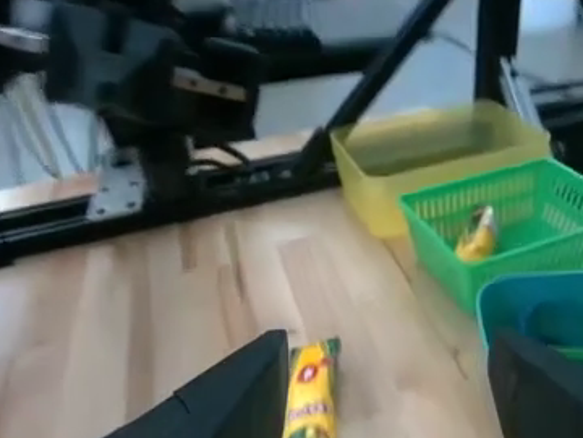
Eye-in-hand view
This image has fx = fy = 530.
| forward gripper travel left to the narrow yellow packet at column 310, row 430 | 14.3 centimeters. |
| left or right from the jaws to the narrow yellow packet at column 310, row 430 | Left. |
